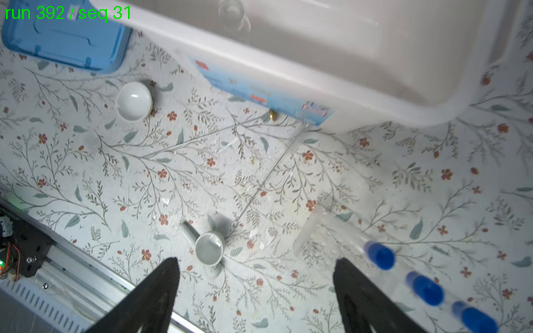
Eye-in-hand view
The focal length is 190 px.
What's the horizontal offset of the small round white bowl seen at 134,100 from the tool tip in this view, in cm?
Measured left/right from the fingertips, the small round white bowl seen at 134,100 sits 21 cm left.
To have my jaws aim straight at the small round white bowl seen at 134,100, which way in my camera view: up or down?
In the camera picture, the vertical way to aim at the small round white bowl seen at 134,100 is up.
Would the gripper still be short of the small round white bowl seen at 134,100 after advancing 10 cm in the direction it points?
yep
